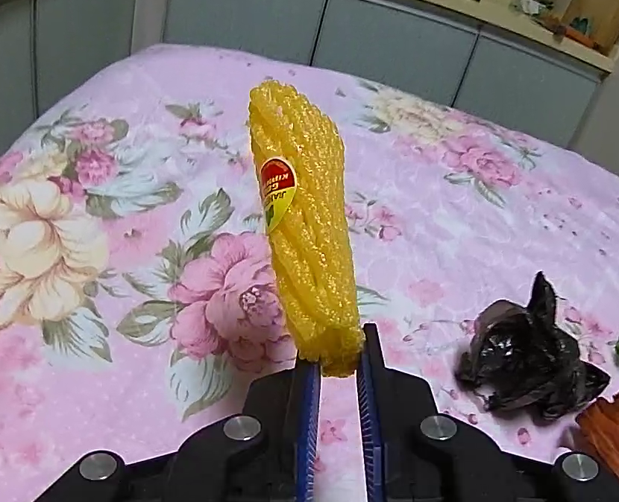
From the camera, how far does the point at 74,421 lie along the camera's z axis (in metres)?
0.150

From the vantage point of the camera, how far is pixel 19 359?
6.31 inches

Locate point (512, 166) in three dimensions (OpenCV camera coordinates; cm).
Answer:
(19.2, -7.9, 40.1)

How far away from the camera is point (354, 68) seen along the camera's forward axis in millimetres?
1010

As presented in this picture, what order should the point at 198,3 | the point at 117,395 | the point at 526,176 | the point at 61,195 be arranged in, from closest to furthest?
the point at 117,395 → the point at 61,195 → the point at 526,176 → the point at 198,3

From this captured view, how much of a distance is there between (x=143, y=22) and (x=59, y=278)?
0.972m

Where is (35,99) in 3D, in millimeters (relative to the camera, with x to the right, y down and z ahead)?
(-443, -236, 614)

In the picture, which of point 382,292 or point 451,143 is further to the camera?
point 451,143

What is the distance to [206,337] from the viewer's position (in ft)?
0.636

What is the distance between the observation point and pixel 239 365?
0.188m

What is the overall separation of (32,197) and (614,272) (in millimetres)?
410

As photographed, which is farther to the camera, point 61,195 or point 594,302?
point 594,302

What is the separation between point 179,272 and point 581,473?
0.630ft

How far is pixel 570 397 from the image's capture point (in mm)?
182

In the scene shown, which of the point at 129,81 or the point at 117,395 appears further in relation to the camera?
the point at 129,81

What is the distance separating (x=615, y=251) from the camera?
13.00 inches

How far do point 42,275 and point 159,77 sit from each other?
0.226 metres

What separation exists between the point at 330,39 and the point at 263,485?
1.037 metres

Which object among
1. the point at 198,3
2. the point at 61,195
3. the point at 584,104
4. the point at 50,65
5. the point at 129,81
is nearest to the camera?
the point at 61,195

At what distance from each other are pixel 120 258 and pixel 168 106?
6.24 inches

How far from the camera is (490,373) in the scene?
19.1 cm

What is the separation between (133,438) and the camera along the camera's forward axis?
0.152 m

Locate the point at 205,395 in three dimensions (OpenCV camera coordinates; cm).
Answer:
(-4.2, 5.7, 17.4)
